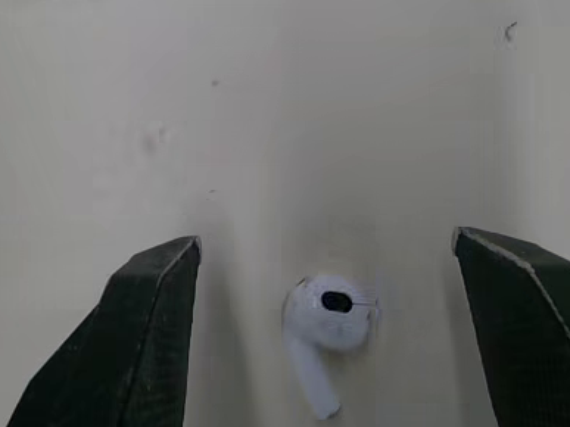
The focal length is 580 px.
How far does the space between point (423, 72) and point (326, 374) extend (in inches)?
2.57

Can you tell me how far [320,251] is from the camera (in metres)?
0.12

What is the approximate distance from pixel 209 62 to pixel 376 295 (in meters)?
0.06

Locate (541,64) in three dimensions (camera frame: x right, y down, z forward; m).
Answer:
(0.054, -0.032, 0.120)

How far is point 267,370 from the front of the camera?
119 mm

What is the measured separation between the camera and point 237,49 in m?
0.12

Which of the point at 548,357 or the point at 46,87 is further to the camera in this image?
the point at 46,87

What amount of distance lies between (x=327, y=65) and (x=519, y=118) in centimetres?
4.2

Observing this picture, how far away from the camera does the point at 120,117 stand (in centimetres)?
11.6

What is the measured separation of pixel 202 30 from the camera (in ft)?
0.38

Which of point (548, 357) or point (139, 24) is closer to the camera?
point (548, 357)

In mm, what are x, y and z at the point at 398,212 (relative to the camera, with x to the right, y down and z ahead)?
(23, 0, 119)

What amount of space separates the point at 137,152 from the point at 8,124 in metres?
0.03

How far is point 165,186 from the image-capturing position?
0.384 feet

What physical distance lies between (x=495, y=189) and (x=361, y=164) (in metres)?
0.03

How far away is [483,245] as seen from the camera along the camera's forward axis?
0.10 metres

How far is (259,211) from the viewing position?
117 mm

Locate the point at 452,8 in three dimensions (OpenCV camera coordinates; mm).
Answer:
(35, -43, 118)

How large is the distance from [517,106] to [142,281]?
0.09 meters

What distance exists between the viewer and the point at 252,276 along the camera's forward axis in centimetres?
11.8

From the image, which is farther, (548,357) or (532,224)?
(532,224)
